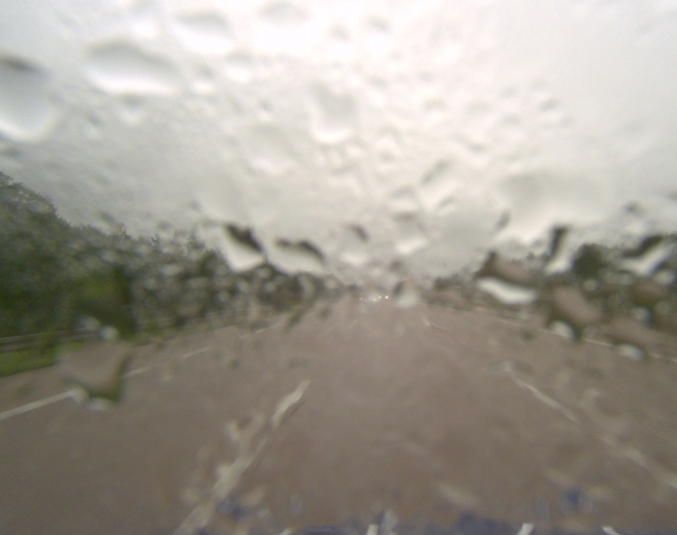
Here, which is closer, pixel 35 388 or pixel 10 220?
pixel 35 388

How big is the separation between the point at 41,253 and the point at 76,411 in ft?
108

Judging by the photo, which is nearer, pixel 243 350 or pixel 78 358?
pixel 78 358

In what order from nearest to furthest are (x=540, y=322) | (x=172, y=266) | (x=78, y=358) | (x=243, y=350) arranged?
(x=78, y=358) < (x=243, y=350) < (x=540, y=322) < (x=172, y=266)

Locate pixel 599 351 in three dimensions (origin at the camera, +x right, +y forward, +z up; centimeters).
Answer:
(634, 1045, -205)

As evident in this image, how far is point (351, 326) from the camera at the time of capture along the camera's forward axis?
21.9m

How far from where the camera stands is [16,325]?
1252 inches

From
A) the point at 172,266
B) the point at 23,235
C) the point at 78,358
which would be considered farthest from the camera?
the point at 172,266

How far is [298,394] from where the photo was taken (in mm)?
7575

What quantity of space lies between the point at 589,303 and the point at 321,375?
13.9 metres

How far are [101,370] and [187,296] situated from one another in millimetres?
53444

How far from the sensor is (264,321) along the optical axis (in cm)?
2915

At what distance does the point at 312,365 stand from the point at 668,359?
7.84 metres

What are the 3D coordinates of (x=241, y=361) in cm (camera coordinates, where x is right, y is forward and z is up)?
(-244, 1175, -244)

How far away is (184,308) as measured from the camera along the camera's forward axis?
61.8 m

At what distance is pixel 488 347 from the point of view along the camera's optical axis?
486 inches

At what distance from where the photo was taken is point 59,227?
7722 centimetres

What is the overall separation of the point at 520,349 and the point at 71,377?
10763mm

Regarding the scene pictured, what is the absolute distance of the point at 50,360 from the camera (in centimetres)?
1287

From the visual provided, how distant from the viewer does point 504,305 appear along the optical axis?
24.8 meters

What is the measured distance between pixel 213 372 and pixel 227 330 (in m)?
12.6

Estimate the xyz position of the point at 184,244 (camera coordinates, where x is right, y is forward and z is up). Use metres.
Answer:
(-21.05, 65.65, 2.98)
